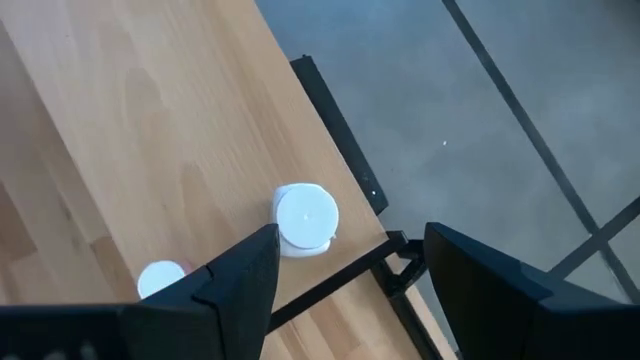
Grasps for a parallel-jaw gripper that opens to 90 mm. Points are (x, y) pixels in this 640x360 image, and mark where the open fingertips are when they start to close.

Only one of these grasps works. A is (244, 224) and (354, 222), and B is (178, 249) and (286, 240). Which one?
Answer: A

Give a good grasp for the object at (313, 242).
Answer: [[258, 222], [341, 222]]

